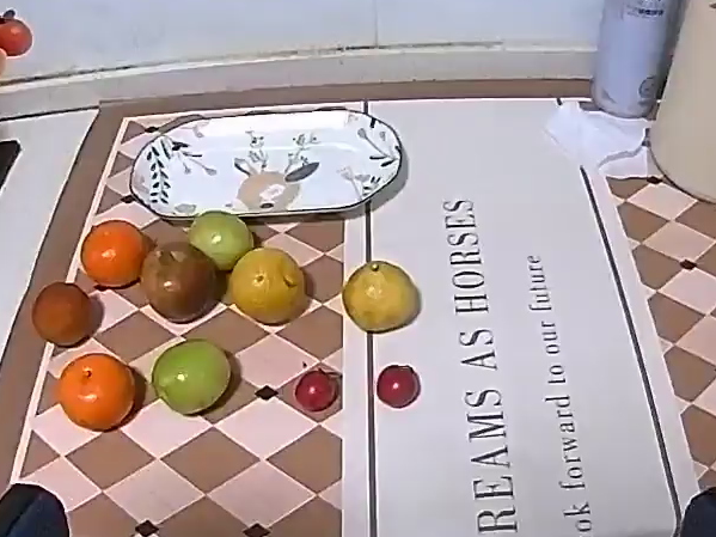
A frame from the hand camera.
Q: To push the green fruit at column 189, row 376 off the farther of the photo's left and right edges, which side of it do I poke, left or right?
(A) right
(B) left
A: (B) left
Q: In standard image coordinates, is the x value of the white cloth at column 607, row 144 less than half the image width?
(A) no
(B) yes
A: (A) no
